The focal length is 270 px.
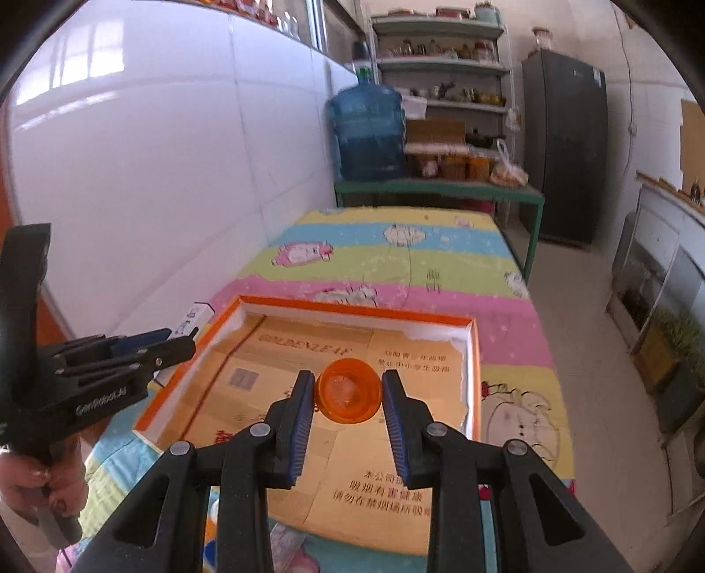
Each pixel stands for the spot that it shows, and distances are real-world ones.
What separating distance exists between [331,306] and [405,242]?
10.11 inches

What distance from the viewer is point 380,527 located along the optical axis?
14.7 cm

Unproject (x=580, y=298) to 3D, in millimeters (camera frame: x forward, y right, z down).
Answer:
(1073, 1253, -53)

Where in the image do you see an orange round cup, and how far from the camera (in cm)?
(349, 391), 12.0 cm

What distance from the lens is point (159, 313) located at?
1.049 feet

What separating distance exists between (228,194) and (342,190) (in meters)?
0.616

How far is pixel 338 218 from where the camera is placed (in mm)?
649

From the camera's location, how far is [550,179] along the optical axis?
4.339 feet

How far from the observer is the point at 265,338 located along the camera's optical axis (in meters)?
0.319

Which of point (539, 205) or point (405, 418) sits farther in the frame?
point (539, 205)

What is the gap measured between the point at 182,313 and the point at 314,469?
31.5 cm

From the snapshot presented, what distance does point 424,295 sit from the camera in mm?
362

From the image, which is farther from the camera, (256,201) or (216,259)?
(256,201)

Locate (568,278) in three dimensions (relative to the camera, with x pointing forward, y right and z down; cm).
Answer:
(122.0, 130.6, -17.7)

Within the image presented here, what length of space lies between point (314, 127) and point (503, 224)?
5.630 ft

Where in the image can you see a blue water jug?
(368,132)

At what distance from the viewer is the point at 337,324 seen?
325 mm

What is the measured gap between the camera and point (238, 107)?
15.61 inches

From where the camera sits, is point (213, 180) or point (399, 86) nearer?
point (213, 180)

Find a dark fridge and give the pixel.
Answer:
(564, 146)
